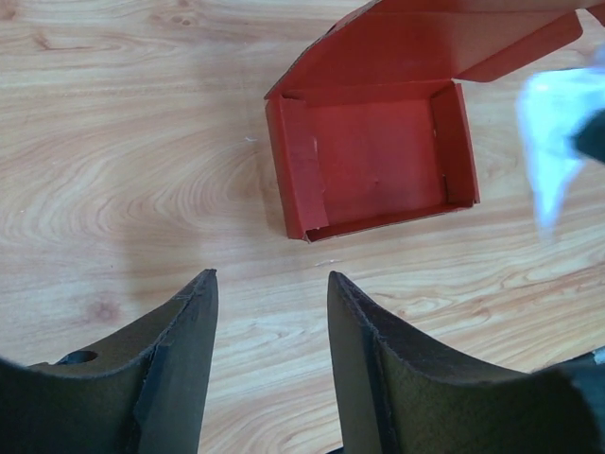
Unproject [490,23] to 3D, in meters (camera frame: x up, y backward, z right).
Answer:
(0.090, -0.186, 0.083)

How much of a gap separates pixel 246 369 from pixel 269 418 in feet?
0.11

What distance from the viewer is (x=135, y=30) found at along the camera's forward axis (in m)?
0.22

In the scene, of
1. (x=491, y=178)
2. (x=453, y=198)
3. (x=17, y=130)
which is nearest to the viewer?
(x=17, y=130)

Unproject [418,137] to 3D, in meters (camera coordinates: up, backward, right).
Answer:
(0.061, -0.287, 0.079)

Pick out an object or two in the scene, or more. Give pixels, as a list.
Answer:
- packet (562, 103)

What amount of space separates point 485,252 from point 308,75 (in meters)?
0.19

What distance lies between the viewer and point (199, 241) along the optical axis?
22.7 centimetres

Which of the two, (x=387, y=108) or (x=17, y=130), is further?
(x=387, y=108)

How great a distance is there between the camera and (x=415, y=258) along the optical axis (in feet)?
0.93

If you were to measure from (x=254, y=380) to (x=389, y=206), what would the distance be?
14.0 cm

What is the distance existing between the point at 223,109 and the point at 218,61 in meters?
0.03

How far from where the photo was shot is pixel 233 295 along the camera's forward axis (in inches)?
9.18

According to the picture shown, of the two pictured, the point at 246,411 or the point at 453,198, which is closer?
the point at 246,411

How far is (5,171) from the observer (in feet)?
0.62

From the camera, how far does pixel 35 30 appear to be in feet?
0.65

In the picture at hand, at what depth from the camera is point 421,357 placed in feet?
0.25

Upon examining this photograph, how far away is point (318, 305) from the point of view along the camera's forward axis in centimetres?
25.4
